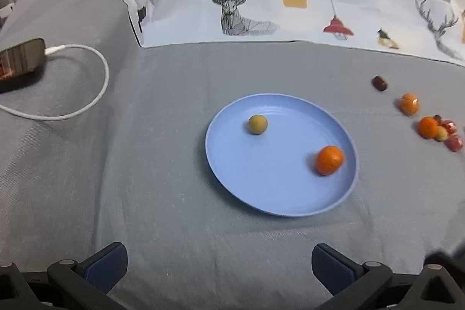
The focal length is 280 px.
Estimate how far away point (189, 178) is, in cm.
34.7
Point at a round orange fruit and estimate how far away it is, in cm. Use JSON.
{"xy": [330, 157], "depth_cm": 33.0}
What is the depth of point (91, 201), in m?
0.29
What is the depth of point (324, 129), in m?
0.38
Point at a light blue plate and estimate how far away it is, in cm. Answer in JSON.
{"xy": [268, 171], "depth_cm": 34.8}
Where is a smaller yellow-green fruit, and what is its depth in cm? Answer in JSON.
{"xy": [258, 122], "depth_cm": 36.8}
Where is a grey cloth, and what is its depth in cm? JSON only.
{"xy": [33, 195], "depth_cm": 20.0}
